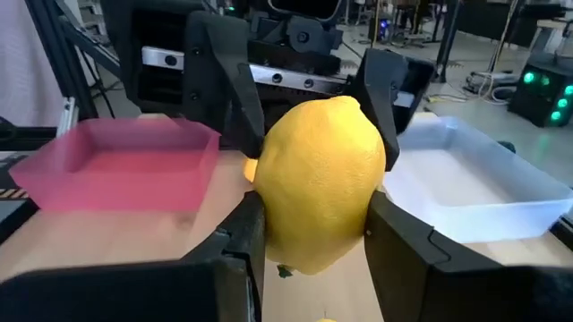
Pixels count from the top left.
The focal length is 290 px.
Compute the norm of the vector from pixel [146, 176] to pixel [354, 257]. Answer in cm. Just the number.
28.3
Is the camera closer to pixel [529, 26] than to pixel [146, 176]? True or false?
False
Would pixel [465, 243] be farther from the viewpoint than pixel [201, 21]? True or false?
True
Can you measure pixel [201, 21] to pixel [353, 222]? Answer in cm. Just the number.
11.5
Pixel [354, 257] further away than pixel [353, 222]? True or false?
True
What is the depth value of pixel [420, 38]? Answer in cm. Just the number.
460.7
